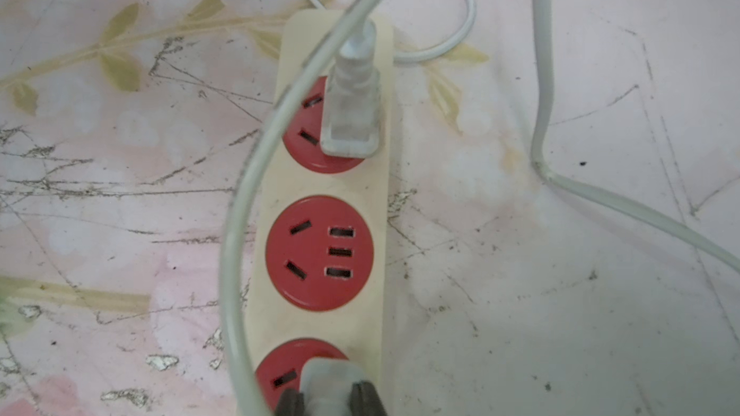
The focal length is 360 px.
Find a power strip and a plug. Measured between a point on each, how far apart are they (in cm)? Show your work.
Power strip: at (276, 322), depth ≈ 11.8 cm
Plug: at (351, 124), depth ≈ 11.1 cm
Difference across the image ≈ 6.5 cm
Depth difference = 11.8 - 11.1 = 0.7 cm
Distance = √(difference across the image² + depth difference²) = √(6.5² + 0.7²) = 6.5 cm
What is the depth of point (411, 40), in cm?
17.5
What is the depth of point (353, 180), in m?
0.129
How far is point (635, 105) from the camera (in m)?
0.160
